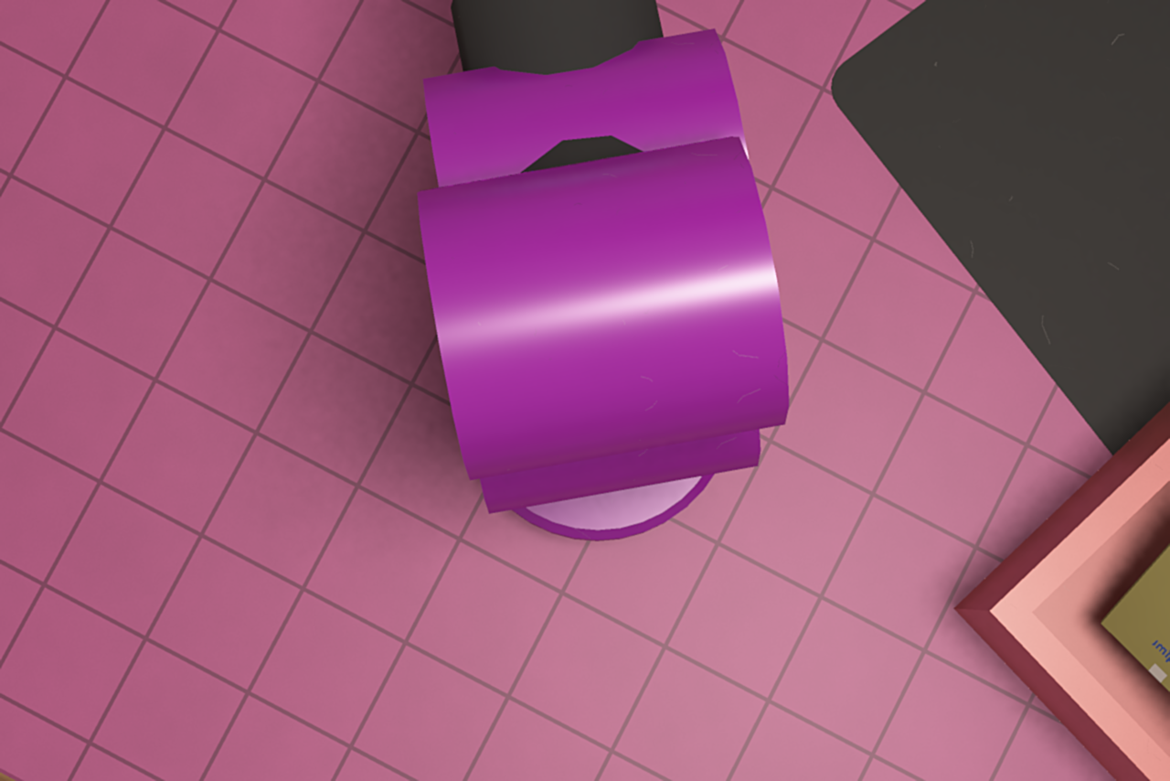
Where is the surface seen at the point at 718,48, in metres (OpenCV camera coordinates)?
(0.042, -0.107, 0.616)

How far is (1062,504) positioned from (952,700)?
97 millimetres

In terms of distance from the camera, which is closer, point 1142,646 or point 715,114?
point 715,114

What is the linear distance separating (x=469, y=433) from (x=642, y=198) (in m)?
0.081

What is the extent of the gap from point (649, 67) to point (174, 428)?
331 mm

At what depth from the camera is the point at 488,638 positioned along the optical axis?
84.2 cm

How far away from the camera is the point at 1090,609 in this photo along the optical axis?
84.1cm

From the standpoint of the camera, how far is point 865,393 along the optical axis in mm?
853

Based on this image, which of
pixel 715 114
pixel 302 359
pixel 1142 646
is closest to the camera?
pixel 715 114

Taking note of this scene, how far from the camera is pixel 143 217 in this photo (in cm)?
85.9

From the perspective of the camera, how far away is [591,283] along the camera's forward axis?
542 millimetres

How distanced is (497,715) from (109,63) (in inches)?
13.02

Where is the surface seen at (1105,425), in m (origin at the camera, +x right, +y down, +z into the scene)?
(0.224, 0.015, 0.851)

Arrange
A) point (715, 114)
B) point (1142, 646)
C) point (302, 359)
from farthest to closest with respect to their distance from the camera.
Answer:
point (302, 359) → point (1142, 646) → point (715, 114)

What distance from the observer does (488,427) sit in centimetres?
55.2

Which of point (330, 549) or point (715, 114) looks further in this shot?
point (330, 549)

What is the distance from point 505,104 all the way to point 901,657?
1.141 ft

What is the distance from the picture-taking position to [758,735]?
33.02 inches

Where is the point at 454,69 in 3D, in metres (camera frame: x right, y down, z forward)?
(-0.057, -0.141, 0.866)

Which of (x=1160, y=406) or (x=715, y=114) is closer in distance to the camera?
(x=715, y=114)

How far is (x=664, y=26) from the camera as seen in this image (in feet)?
2.849

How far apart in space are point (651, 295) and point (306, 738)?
14.55 inches

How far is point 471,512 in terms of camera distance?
33.36 inches
